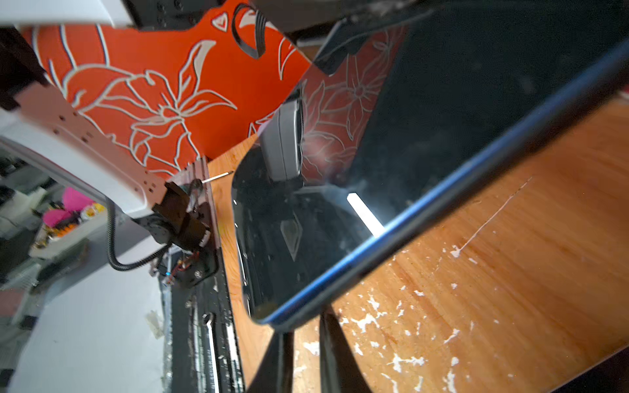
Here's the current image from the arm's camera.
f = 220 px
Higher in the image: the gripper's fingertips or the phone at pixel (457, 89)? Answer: the phone at pixel (457, 89)
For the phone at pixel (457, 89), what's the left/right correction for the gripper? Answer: 3.3 centimetres right
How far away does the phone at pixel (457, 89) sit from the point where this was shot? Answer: 4.7 centimetres
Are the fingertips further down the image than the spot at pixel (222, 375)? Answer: no
